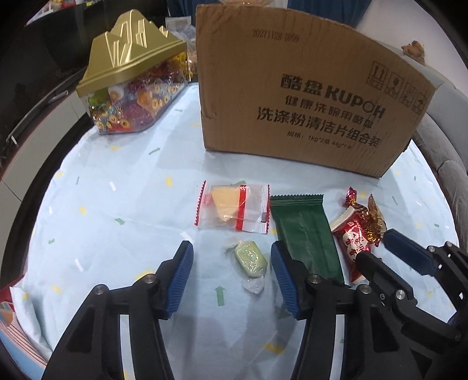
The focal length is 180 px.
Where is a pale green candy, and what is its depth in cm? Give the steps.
Position in the image: (249, 255)
Edges: (241, 265), (261, 252)
Apparent size = sqrt((261 - 241)^2 + (265 - 252)^2) = 24 px
Actual size ≈ 1.7 cm
Distance = focal length * actual size / apparent size = 180 * 1.7 / 24 = 12.8 cm
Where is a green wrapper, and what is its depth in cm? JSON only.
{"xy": [303, 226], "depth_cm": 13.6}
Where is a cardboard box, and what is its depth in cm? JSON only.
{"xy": [293, 85], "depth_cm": 11.4}
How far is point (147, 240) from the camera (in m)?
0.135
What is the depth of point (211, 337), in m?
0.096
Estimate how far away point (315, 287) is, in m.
0.069
